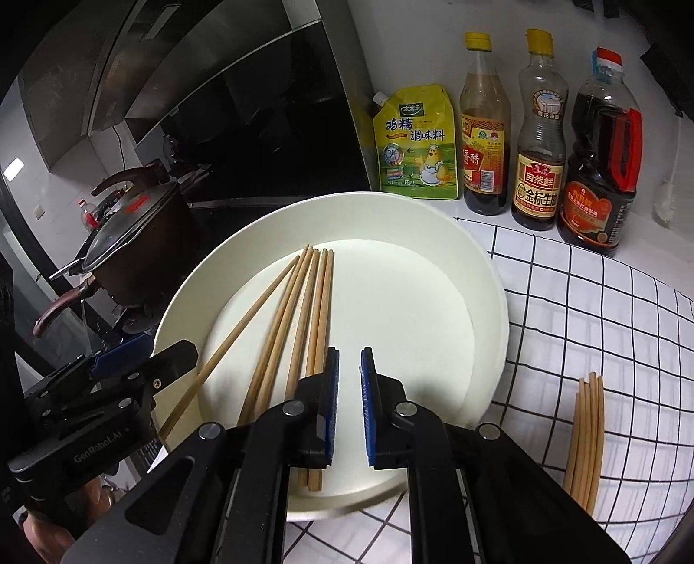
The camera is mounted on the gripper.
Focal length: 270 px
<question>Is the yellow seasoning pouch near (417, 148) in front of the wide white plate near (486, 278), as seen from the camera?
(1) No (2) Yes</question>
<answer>1</answer>
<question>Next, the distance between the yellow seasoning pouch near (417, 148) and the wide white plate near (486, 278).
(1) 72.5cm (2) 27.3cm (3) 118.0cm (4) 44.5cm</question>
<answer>2</answer>
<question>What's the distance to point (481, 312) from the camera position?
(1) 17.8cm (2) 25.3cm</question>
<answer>1</answer>
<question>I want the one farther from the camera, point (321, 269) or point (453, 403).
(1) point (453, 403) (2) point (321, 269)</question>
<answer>2</answer>
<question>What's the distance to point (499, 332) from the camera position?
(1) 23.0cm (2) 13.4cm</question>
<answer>2</answer>
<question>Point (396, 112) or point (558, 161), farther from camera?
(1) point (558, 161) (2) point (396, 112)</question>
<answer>2</answer>
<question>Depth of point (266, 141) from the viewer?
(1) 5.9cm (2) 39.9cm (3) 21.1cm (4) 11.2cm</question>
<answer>2</answer>
